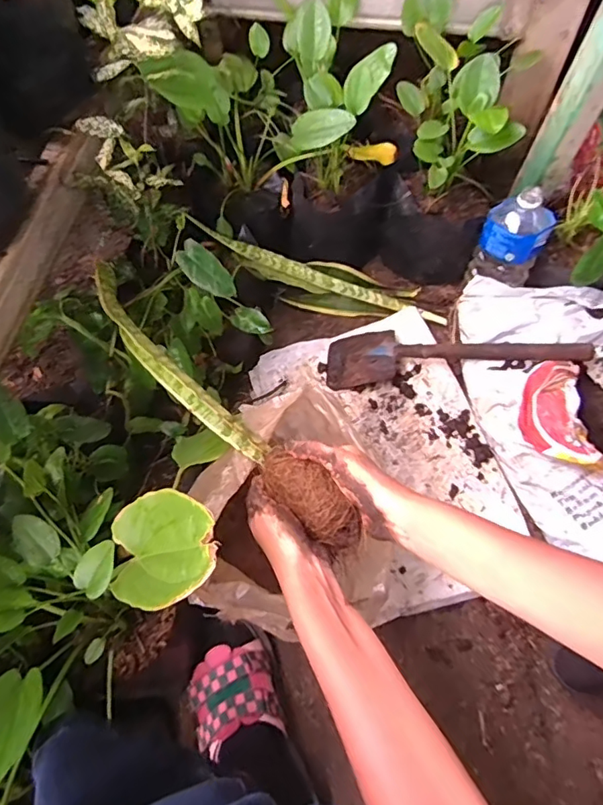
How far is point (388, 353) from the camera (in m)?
0.790
